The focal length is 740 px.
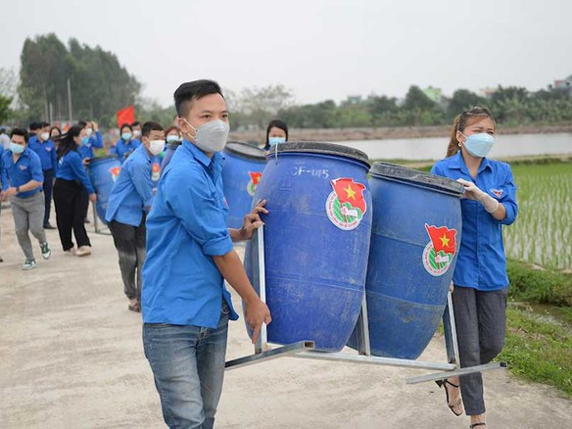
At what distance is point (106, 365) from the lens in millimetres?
4570

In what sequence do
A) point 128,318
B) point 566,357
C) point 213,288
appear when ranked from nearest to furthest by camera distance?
point 213,288, point 566,357, point 128,318

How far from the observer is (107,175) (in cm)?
879

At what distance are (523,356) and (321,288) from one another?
2.42 m

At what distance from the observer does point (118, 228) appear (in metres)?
5.78

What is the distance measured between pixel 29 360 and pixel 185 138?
268 centimetres

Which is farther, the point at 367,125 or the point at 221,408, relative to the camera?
the point at 367,125

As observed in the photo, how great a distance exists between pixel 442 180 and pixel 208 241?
1.10 meters

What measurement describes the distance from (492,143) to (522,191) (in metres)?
10.7

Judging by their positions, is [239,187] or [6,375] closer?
[6,375]

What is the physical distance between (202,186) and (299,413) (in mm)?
1769

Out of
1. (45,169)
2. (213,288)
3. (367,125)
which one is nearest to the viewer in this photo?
(213,288)

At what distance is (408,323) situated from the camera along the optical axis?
301cm

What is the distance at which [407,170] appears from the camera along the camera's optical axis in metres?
3.02

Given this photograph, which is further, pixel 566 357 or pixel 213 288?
pixel 566 357

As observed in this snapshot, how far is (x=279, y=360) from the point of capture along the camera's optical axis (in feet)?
15.2

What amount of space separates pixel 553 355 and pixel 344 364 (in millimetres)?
1320

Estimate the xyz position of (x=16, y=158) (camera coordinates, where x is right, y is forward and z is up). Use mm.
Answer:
(-2916, 7892, 609)

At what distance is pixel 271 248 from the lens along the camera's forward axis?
2.73 meters

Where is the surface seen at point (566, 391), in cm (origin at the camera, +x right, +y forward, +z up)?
(154, 407, -97)

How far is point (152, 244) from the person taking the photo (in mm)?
2617

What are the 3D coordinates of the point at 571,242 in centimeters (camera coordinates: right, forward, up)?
(349, 907, -34)

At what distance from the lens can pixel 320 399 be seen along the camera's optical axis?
401 cm
